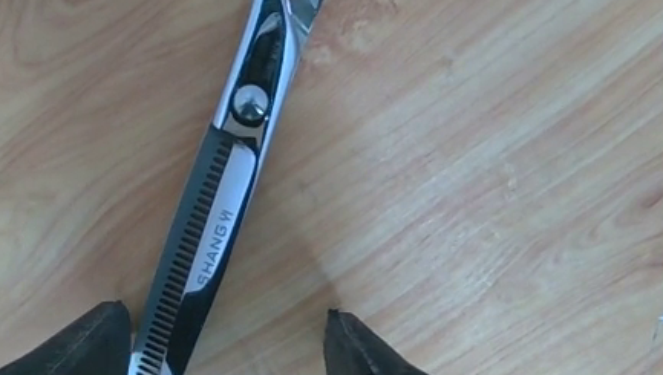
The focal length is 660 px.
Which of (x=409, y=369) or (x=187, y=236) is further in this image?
(x=187, y=236)

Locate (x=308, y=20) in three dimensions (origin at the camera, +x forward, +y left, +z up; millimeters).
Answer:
(139, 5, 34)

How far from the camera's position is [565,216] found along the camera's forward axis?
0.153m

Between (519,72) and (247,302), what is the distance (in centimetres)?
7.7

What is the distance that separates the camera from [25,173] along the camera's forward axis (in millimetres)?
138

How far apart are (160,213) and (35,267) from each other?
0.031 meters

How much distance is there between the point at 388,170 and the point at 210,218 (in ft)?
0.132

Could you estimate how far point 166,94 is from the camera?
13.9cm

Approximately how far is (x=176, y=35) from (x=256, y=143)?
0.028 metres

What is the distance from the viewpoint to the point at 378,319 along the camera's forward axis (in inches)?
5.99

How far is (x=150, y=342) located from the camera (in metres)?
0.144

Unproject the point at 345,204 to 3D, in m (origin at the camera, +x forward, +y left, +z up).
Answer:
(0.147, -0.003, -0.004)

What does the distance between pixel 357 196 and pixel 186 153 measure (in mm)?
39

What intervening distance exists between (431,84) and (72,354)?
91 millimetres

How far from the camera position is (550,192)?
152mm

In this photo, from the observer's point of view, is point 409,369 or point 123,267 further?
point 123,267

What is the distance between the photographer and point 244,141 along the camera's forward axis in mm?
139

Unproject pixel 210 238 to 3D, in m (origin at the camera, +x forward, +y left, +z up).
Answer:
(0.141, 0.027, -0.011)

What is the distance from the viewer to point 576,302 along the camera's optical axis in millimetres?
156

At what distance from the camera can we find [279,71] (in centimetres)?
13.8
